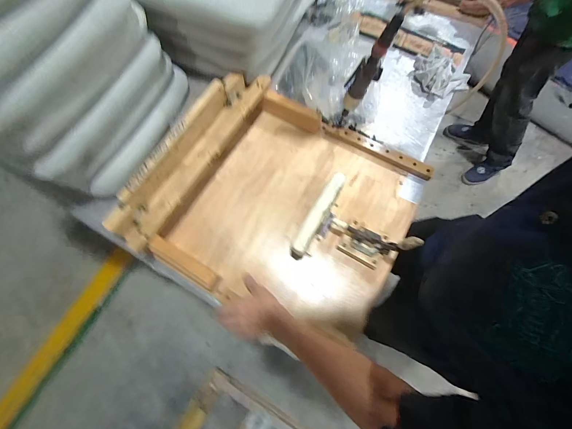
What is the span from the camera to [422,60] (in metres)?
0.775

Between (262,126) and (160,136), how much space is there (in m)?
0.302

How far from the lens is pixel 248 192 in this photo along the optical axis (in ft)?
2.247

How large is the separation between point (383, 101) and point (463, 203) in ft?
3.240

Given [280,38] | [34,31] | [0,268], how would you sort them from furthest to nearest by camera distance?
[0,268] > [280,38] > [34,31]

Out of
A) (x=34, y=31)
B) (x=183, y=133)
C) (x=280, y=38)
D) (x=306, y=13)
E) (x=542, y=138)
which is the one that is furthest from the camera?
(x=542, y=138)

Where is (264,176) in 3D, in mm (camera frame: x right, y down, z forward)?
(-56, -102, 691)

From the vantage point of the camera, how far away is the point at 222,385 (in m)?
1.095

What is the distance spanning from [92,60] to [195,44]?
0.274 metres

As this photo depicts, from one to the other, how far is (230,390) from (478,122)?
1910 mm

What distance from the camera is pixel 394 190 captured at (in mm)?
671

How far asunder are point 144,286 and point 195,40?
115.6 centimetres

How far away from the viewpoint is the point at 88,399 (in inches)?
45.56

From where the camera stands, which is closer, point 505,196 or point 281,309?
point 281,309

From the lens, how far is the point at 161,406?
3.738ft

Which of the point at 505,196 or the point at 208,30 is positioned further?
the point at 505,196

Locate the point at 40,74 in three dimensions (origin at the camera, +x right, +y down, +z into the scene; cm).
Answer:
(-46.2, -26.2, 49.1)

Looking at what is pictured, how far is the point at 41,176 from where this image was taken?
539 millimetres

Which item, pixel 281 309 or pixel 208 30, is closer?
pixel 281 309

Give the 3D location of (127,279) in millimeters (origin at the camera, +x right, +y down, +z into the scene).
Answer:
(-819, 338, 1352)

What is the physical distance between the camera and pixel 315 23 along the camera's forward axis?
878 millimetres

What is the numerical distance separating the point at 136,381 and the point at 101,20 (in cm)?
135.8

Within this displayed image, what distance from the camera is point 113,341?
1.238 meters
